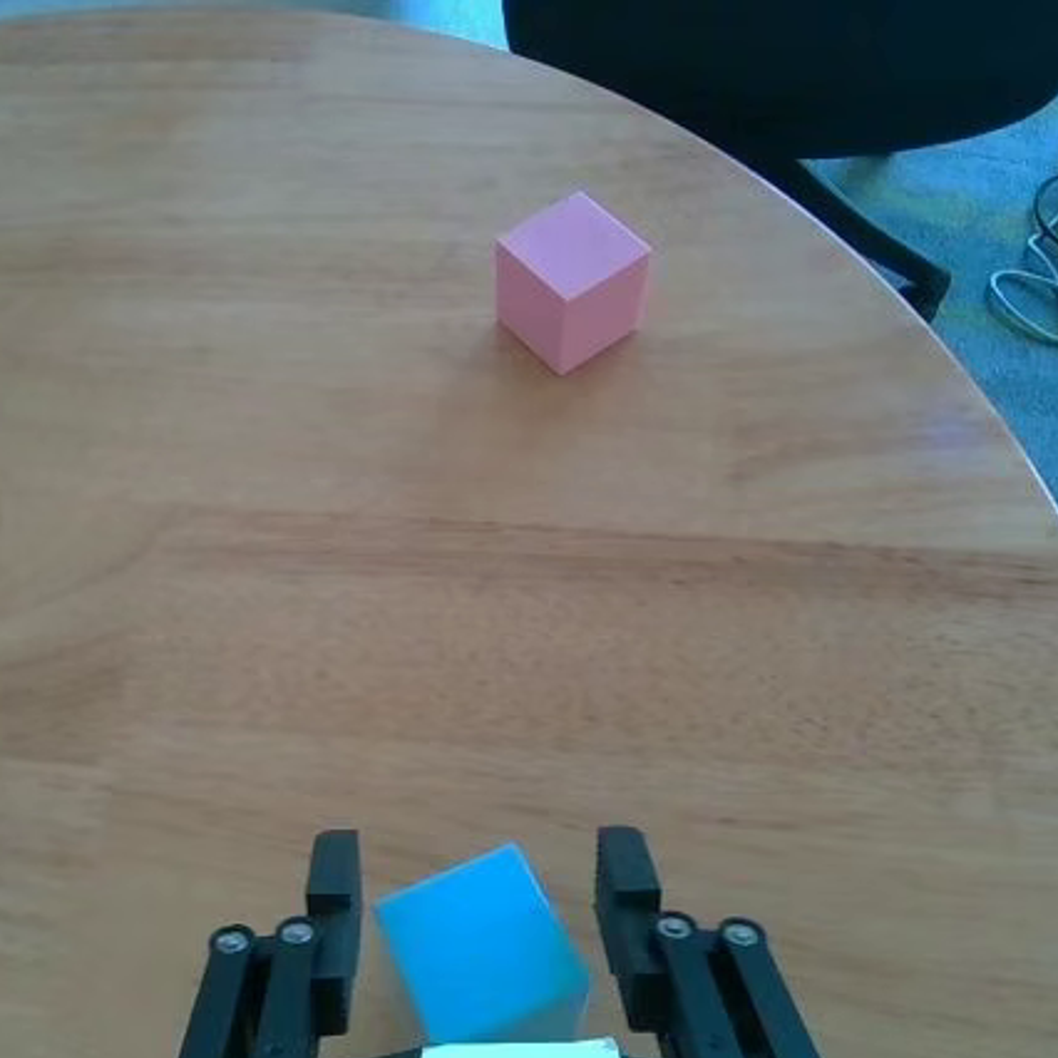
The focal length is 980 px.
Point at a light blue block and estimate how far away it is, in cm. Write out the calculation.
Location: (492, 969)
Edges: (411, 996), (564, 931)
Size in pixels = √((564 - 411)² + (996 - 931)²) = 166 px
Real size ≈ 2.7 cm
Depth = focal length · real size / size in pixels = 980 · 2.7 / 166 = 15.9 cm
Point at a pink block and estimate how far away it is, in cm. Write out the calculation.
Location: (569, 266)
Edges: (516, 335), (625, 226)
Size in pixels = √((625 - 516)² + (335 - 226)²) = 154 px
Real size ≈ 4.1 cm
Depth = focal length · real size / size in pixels = 980 · 4.1 / 154 = 26.1 cm
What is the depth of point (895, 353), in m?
0.27
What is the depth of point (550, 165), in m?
0.32
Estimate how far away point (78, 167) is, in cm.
33.9
